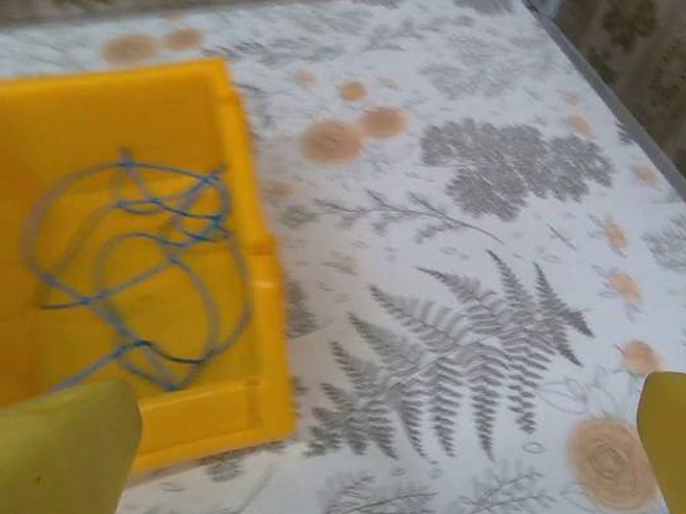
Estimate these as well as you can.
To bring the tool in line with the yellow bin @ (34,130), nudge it left.
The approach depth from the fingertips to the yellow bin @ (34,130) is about 17.3 centimeters.
